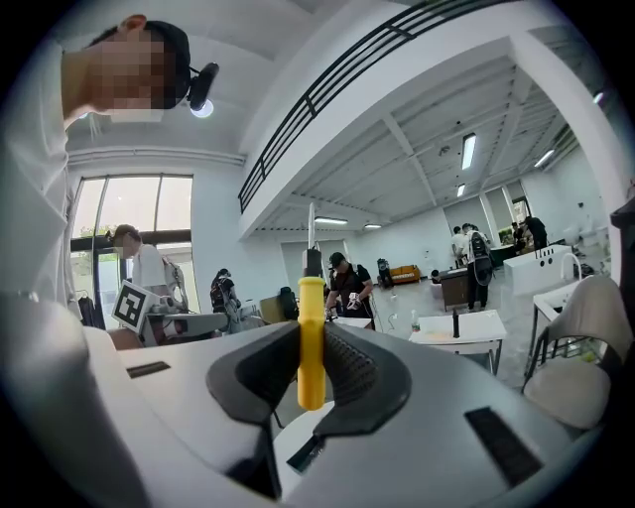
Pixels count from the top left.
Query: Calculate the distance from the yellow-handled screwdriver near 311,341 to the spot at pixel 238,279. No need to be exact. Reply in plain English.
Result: ~4.0 meters
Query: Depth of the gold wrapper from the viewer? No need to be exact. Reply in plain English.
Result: I don't see a gold wrapper.
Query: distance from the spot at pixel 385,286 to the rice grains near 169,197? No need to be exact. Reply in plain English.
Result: I can't see the rice grains here.
